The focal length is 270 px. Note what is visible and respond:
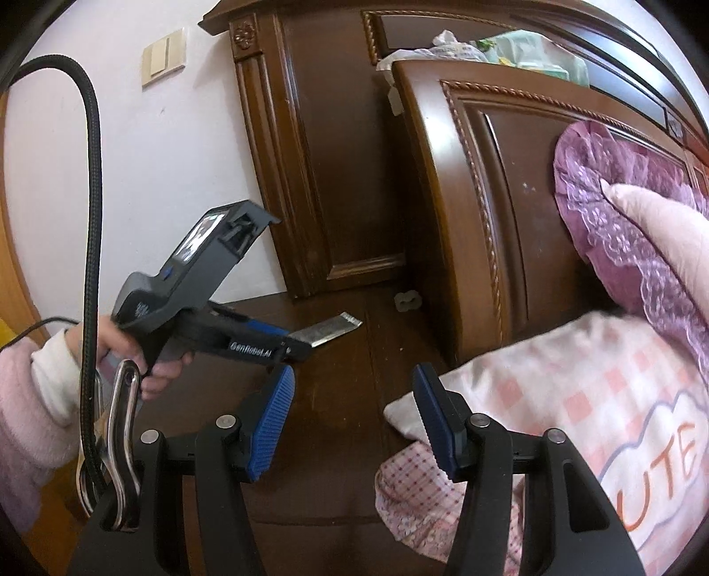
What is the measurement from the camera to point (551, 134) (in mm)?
194

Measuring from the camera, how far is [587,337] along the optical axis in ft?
0.530

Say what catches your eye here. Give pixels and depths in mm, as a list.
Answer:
- checked pillow [576, 399]: 116 mm
- headboard [488, 213]: 209 mm

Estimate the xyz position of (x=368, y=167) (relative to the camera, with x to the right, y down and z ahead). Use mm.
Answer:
(20, -170, 330)

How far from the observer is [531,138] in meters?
0.198

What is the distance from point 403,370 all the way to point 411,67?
11.51 inches

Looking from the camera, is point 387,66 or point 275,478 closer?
point 275,478

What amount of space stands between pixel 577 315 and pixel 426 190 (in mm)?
200

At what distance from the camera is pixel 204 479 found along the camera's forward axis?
0.175ft

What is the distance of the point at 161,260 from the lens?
0.400m

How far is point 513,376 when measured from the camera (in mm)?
161

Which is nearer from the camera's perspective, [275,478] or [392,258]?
[275,478]

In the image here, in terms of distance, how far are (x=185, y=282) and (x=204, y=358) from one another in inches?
7.43

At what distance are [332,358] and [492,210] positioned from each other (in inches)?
8.10

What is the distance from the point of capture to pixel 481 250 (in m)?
0.211

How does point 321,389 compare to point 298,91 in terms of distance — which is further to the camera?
point 298,91

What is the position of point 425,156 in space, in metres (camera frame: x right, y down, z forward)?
(0.062, -0.121, 0.208)

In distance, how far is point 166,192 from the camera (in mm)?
349
